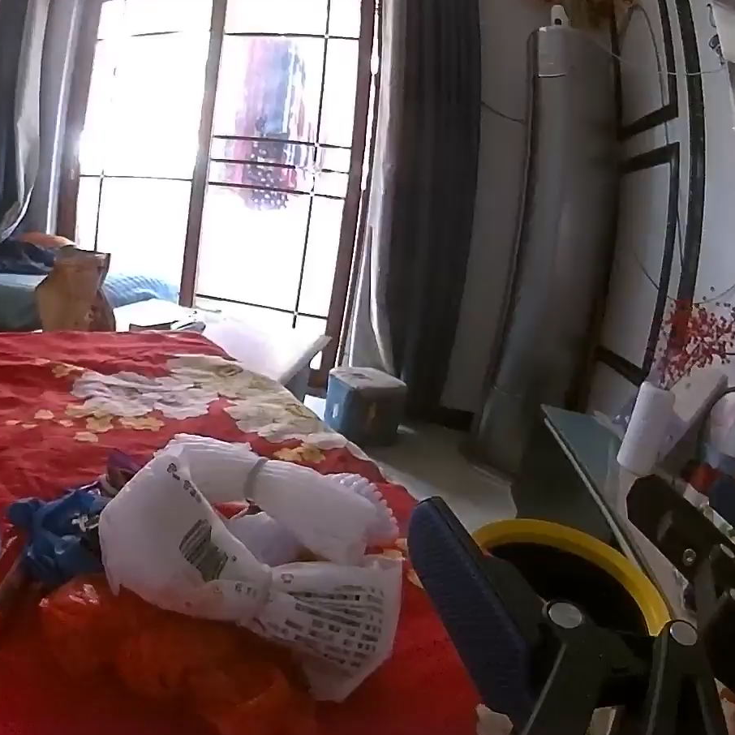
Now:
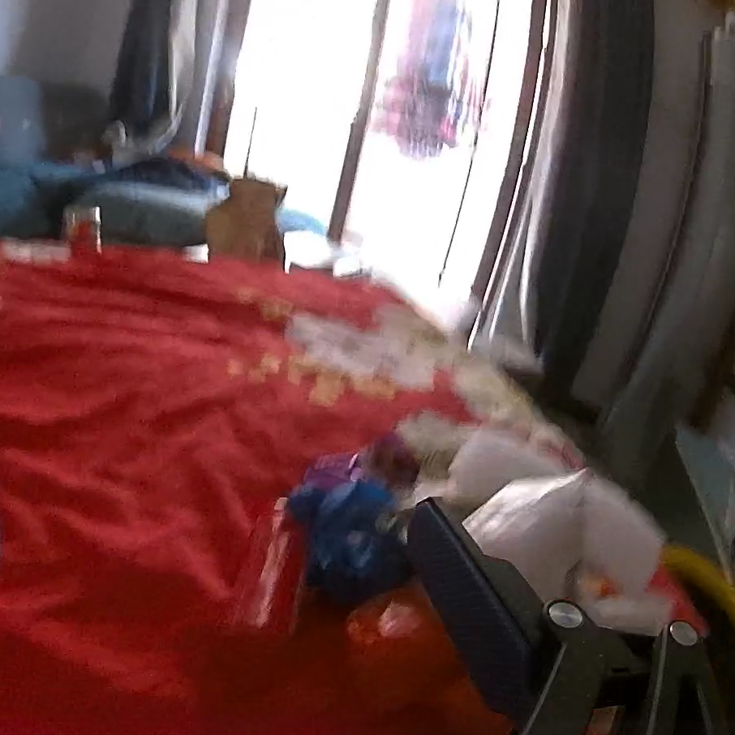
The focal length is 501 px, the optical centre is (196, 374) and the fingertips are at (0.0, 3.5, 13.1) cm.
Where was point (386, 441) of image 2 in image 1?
[119, 462]
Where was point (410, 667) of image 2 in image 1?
[89, 634]
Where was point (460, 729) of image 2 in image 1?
[133, 686]
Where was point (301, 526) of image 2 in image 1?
[21, 530]
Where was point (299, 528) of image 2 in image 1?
[21, 532]
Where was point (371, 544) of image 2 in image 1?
[76, 540]
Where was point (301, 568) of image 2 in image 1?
[16, 562]
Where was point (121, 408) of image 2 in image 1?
out of view
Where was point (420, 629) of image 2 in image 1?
[98, 604]
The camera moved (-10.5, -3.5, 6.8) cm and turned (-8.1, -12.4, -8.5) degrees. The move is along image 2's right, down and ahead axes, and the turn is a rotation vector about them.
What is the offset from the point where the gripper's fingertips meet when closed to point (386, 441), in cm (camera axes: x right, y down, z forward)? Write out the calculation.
Match in image 1: (119, 462)
Lens distortion: too large to triangulate
Estimated depth ~ 29.7 cm
Right of the camera ~ 12.0 cm
Down from the camera ~ 4.2 cm
Offset = (right, down, depth) - fingertips = (12.0, 4.2, 29.7) - (0.0, 3.5, 13.1) = (12.0, 0.7, 16.6) cm
Between the fingers? no
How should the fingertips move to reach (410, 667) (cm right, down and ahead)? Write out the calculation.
Match in image 1: (89, 634)
Lens distortion: too large to triangulate
Estimated depth ~ 16.1 cm
Right of the camera ~ 8.5 cm
Down from the camera ~ 11.6 cm
Offset = (right, down, depth) - fingertips = (8.5, 11.6, 16.1) - (0.0, 3.5, 13.1) = (8.5, 8.1, 3.0) cm
Between the fingers? no
